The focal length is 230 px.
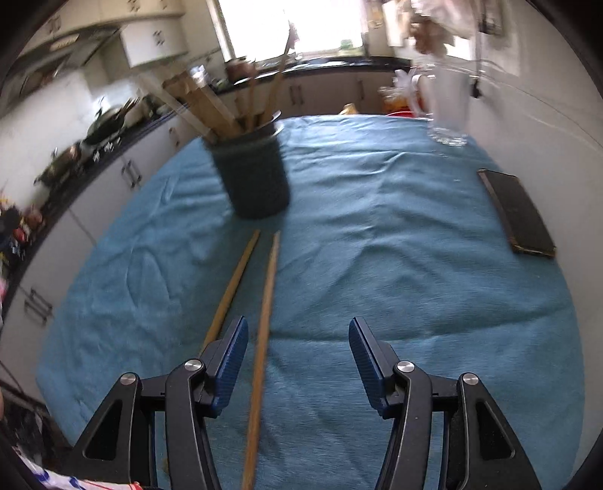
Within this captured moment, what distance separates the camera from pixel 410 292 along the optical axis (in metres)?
0.166

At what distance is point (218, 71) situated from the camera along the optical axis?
1420 millimetres

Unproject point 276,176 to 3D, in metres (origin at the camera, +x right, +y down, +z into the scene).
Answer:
(-0.022, -0.087, 0.228)

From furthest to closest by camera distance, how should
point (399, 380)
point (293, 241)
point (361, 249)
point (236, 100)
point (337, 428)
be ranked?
1. point (236, 100)
2. point (293, 241)
3. point (361, 249)
4. point (337, 428)
5. point (399, 380)

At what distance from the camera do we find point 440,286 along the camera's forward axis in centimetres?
16.3

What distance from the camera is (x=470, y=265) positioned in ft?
0.552

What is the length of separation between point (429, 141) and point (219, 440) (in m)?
0.492

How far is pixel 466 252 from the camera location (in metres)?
0.177

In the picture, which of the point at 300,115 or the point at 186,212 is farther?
the point at 300,115

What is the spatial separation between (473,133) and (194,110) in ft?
2.370

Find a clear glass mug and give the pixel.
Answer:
[449,109]

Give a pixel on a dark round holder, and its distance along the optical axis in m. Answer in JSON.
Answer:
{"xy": [251, 177], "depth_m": 0.213}

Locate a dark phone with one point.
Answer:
[518, 211]

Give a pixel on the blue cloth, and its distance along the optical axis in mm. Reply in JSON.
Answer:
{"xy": [377, 245], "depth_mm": 202}

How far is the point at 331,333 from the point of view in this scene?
159 millimetres

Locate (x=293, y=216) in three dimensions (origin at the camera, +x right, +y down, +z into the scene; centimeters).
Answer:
(-0.4, -4.8, 24.8)

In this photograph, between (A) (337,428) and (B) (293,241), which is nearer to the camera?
(A) (337,428)

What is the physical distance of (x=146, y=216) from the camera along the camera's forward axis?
1.052 feet

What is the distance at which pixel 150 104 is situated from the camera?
122.8 centimetres

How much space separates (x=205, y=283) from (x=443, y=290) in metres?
0.212

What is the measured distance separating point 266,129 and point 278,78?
0.067 metres
